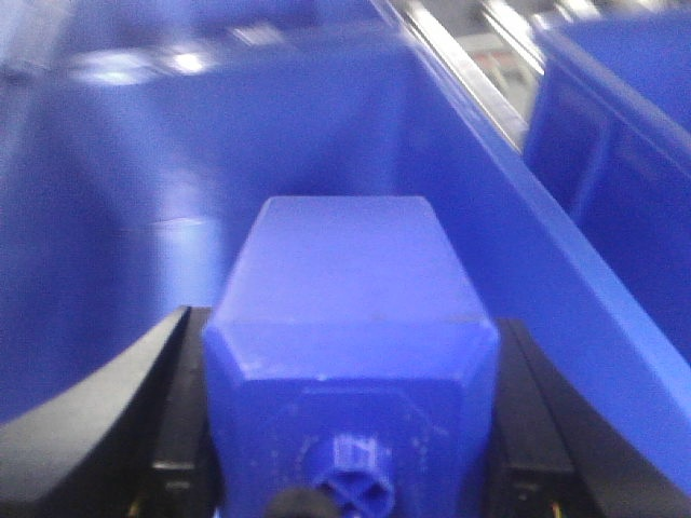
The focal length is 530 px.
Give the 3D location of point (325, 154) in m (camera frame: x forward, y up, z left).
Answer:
(0.540, 0.081, 0.008)

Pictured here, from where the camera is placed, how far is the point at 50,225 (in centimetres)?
41.1

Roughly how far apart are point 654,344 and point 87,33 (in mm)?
674

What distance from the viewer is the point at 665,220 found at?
0.381 metres

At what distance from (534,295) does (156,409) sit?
28.8cm

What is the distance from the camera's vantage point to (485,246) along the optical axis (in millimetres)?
384

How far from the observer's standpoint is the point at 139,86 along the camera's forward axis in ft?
1.487

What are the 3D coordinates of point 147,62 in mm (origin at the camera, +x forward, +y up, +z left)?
(453, 146, 157)

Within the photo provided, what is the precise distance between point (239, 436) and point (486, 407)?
0.036 metres

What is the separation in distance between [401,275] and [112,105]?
430 millimetres

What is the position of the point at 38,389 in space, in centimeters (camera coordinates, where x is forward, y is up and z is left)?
(34.4, -9.9, 18.8)

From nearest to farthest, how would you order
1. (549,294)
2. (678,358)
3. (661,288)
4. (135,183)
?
(678,358), (549,294), (661,288), (135,183)

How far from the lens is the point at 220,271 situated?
1.650ft

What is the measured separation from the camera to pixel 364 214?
0.417ft

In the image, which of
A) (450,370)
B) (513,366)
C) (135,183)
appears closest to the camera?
(450,370)

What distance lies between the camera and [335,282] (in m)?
0.093

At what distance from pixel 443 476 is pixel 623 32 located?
587mm

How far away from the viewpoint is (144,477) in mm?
78

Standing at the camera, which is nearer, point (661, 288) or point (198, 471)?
point (198, 471)

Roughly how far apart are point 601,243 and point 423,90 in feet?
0.657

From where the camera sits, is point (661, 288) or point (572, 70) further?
point (572, 70)

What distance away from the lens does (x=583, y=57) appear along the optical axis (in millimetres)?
443
